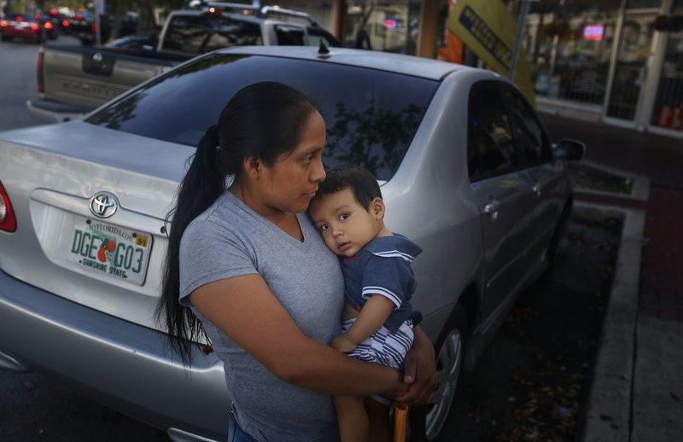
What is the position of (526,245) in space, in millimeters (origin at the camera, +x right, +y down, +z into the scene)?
(1142, 150, 4059)

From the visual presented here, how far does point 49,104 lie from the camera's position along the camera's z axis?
639cm

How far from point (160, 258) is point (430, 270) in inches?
40.2

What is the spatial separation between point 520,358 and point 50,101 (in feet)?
18.6

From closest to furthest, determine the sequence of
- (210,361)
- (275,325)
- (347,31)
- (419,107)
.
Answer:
(275,325) → (210,361) → (419,107) → (347,31)

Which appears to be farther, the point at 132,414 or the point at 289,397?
the point at 132,414

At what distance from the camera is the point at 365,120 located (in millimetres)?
2934

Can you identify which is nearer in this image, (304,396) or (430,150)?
(304,396)

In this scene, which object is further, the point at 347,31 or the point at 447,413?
the point at 347,31

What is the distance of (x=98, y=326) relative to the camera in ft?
7.47

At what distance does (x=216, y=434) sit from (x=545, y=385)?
93.7 inches

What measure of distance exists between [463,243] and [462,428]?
1.04m

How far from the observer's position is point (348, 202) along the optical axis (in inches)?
62.6

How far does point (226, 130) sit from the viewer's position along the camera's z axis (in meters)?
1.39

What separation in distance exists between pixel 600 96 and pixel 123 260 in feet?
50.7

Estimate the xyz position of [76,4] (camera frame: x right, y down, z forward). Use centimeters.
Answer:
(-2520, -2058, 6244)

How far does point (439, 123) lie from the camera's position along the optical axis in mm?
2916

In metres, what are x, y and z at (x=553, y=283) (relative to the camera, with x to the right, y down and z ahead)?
(1.79, 0.53, 5.55)

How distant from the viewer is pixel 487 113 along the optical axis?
3.56 meters

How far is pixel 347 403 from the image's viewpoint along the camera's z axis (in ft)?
4.99

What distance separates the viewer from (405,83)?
10.3ft

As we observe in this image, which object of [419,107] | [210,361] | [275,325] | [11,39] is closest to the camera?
[275,325]

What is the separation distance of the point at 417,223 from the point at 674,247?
504 centimetres
